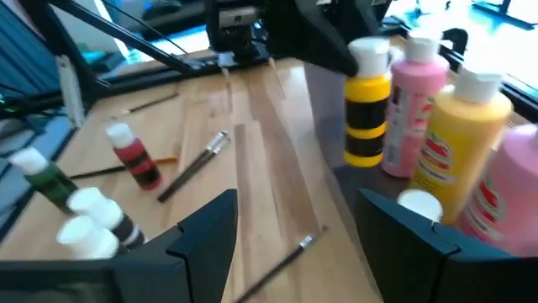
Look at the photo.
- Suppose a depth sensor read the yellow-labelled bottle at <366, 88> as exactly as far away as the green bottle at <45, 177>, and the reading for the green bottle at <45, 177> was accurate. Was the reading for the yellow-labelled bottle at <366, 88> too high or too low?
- too high
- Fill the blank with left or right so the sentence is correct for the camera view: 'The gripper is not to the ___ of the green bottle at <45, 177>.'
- left
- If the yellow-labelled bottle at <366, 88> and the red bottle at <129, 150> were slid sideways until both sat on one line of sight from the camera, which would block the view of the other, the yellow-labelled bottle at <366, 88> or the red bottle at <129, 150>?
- the yellow-labelled bottle
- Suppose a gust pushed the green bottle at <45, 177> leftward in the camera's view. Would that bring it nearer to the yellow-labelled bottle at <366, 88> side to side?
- no
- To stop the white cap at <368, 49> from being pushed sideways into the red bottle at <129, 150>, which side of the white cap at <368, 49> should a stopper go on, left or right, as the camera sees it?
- left
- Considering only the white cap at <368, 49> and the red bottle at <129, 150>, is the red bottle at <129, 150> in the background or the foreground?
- the background
